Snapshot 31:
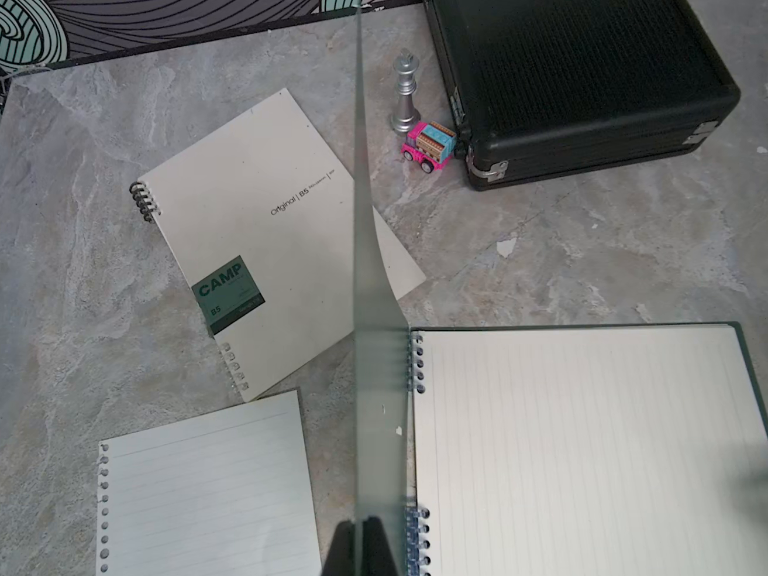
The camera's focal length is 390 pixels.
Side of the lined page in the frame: left.
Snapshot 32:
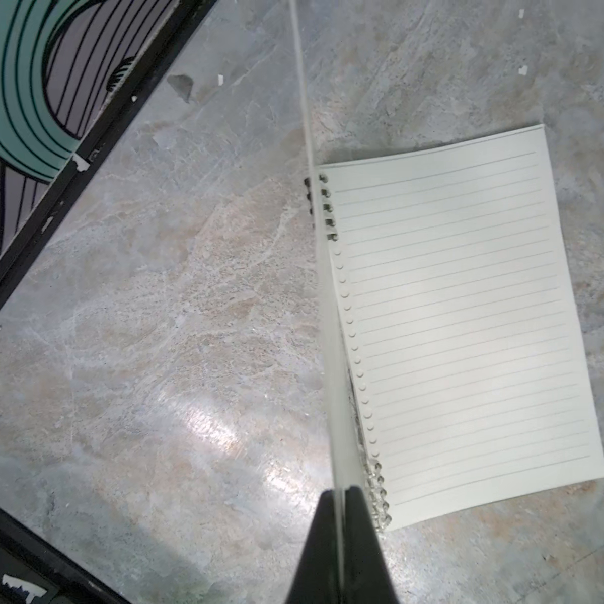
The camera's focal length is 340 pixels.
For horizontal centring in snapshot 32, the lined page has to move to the left.
